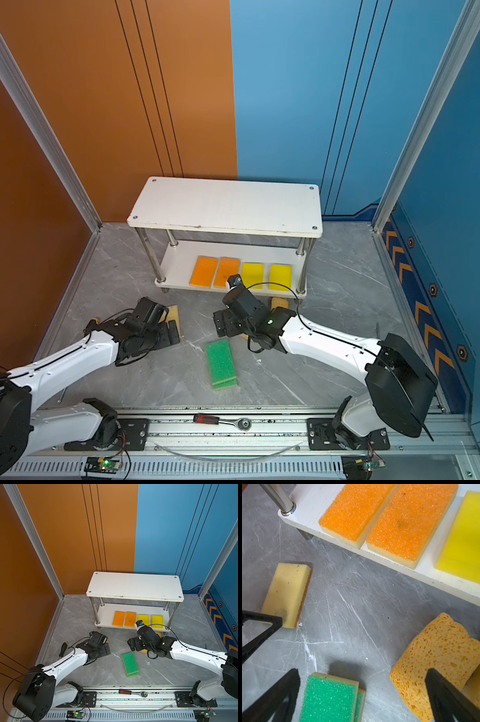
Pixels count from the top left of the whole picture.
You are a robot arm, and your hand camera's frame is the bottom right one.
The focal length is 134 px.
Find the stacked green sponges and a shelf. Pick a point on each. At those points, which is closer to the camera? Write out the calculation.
Stacked green sponges: pixel (328, 698), depth ≈ 16.8 cm
Shelf: pixel (306, 513), depth ≈ 23.3 cm
Comparison: 16.8 < 23.3
Closer: stacked green sponges
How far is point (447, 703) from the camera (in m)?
0.071
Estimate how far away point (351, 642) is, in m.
0.222
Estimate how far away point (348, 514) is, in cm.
18.5
